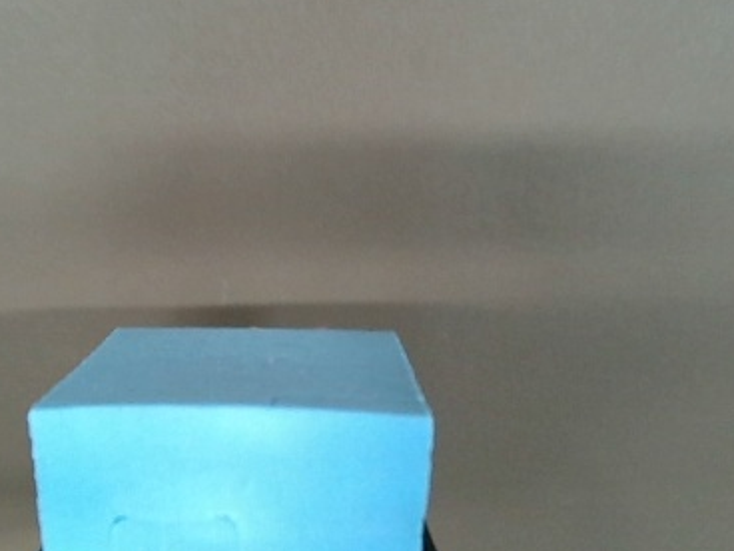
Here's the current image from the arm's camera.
Q: is the camera less than 400 millimeters away from point (x=525, y=170)
[A] No [B] Yes
A: [B] Yes
Q: Depth comparison between point (x=633, y=280) and point (x=48, y=216): which is farther?
[A] point (x=633, y=280) [B] point (x=48, y=216)
A: [A] point (x=633, y=280)
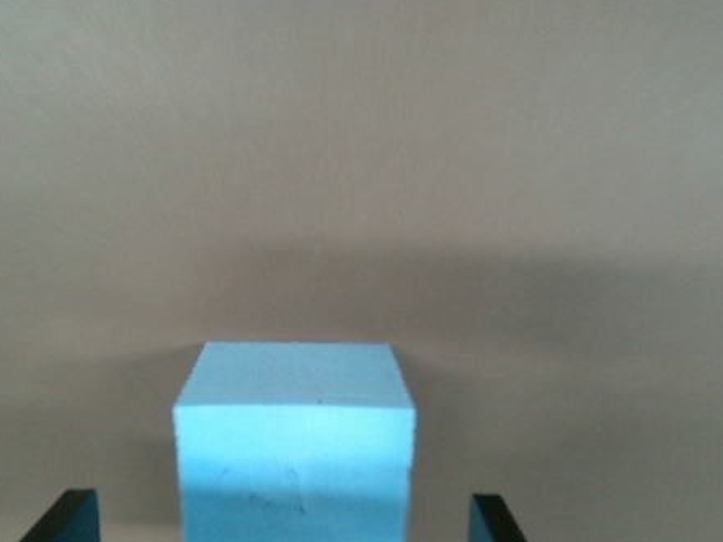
Q: is the camera less than 450 millimeters away from point (x=634, y=470)
[A] No [B] Yes
A: [B] Yes
Q: Depth comparison between the blue block at pixel (x=294, y=498) and point (x=175, y=270): which is farther?
[A] point (x=175, y=270) [B] the blue block at pixel (x=294, y=498)
A: [A] point (x=175, y=270)
